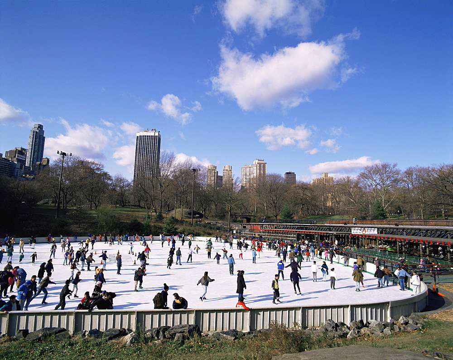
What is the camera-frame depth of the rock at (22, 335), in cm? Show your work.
Opposite edges: (15, 334), (28, 334)
Actual span across the line of sight ≈ 34.0 cm
Span in the image = 28 − 15 = 13 px
Focal length ≈ 290 px
Distance from the camera = focal length × actual span ÷ span in the image = 290 × 34.0 ÷ 13 = 758.5 cm
